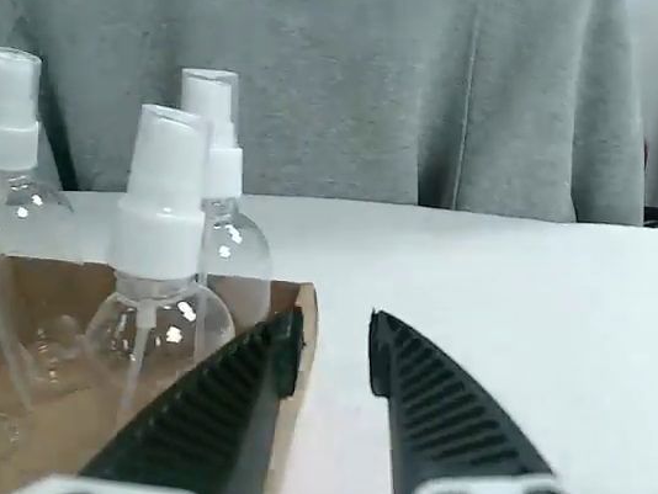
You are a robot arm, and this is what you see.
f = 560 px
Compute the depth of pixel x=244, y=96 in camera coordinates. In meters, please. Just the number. 0.410
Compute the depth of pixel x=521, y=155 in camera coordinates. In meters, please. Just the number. 0.422
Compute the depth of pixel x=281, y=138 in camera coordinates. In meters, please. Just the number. 0.422
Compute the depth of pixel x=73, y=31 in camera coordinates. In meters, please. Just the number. 0.409
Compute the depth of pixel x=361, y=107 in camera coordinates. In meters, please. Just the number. 0.404
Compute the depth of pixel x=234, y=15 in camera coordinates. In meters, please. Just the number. 0.387
